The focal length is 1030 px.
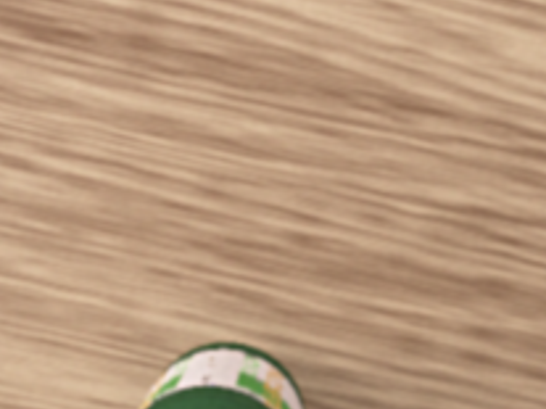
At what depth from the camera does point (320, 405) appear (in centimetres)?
32.9

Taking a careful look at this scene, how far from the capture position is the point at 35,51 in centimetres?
32.6

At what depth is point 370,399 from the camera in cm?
32.8

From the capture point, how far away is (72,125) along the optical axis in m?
0.327

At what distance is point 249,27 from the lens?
0.324 meters
